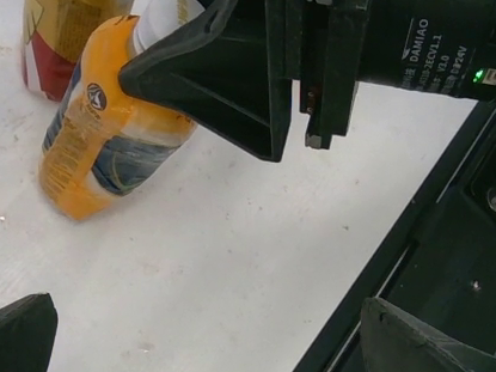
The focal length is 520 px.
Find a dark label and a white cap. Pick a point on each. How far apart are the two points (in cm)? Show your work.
Dark label: at (449, 20), depth ~ 15.3 cm
White cap: at (176, 8), depth ~ 22.0 cm
Difference in the image plane ~ 9.4 cm
Depth difference = 22.0 - 15.3 = 6.7 cm
Straight-line distance = sqrt(difference in the image plane**2 + depth difference**2) = sqrt(9.4**2 + 6.7**2) = 11.5 cm
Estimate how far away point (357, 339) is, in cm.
46.6
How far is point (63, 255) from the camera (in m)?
0.384
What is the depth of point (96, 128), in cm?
27.0
